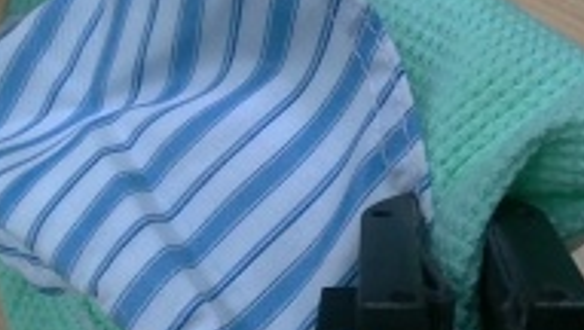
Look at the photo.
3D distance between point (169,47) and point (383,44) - 3.7 centimetres
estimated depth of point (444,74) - 9.6 centimetres
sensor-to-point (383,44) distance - 10.3 centimetres
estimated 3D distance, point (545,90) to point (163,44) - 6.4 centimetres
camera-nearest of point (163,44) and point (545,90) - Point (545,90)
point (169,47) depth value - 11.7 centimetres
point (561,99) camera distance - 8.5 centimetres
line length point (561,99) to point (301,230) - 4.2 centimetres
